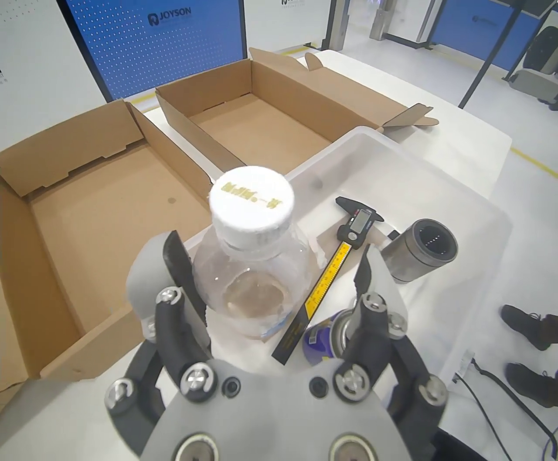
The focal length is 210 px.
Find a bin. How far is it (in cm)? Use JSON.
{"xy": [436, 172], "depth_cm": 22.6}
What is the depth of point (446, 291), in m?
0.248
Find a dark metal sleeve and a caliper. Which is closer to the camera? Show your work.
Dark metal sleeve: pixel (420, 255), depth ~ 20.3 cm
Caliper: pixel (327, 279), depth ~ 24.4 cm
Depths: 20.3 < 24.4
Answer: dark metal sleeve
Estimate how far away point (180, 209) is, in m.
0.294
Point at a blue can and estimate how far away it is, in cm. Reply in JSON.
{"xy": [320, 345], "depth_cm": 16.1}
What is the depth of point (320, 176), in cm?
25.4
